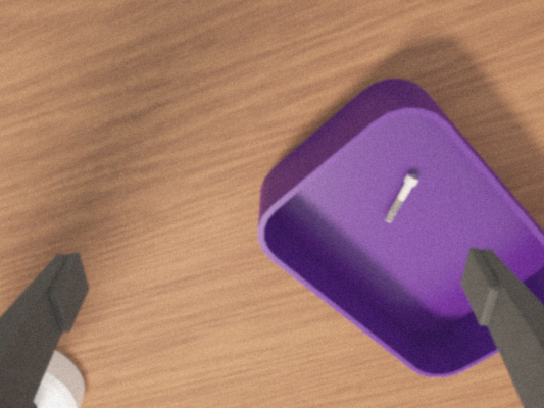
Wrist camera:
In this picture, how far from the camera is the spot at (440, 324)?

Roughly 31.2 centimeters from the viewpoint.

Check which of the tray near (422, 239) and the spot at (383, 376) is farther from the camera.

It would be the spot at (383, 376).

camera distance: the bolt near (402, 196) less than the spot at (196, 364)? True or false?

True.

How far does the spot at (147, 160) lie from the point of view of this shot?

It's about 25.6 centimeters away.

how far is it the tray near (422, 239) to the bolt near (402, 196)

Approximately 3.5 centimeters.

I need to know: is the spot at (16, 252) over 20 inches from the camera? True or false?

False.

